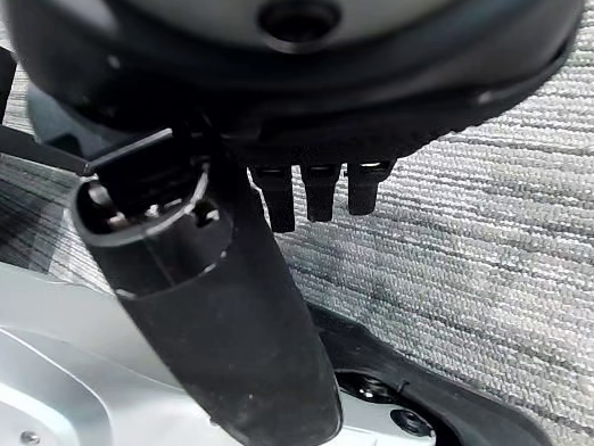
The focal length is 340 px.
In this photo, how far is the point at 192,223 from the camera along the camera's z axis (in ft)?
0.20

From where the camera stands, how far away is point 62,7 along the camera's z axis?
0.137 feet

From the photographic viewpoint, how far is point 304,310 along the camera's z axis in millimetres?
94

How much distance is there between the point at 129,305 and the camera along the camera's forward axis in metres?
0.07

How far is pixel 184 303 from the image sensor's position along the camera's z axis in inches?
2.66

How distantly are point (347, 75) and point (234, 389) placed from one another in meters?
0.07

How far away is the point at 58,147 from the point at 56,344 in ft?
0.26

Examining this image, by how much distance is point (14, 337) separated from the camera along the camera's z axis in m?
0.10

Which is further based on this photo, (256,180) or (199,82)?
(256,180)

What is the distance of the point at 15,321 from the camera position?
10.7 cm

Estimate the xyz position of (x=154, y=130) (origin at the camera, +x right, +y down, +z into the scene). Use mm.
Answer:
(-25, -16, 59)

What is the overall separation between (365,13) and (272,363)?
2.89 inches

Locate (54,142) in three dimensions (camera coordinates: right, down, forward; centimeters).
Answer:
(-4.4, -1.5, 6.1)

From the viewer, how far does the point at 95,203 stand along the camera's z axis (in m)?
0.07

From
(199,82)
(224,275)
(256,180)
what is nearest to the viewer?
(199,82)

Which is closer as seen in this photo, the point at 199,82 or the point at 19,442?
the point at 199,82

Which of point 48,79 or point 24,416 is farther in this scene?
point 24,416

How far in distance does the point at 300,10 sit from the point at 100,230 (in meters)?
0.05

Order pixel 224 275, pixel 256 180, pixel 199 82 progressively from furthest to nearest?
pixel 256 180
pixel 224 275
pixel 199 82

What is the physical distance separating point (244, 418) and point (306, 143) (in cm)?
7.1

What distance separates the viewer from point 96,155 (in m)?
0.06

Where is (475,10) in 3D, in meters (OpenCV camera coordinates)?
(0.021, -0.025, 0.043)
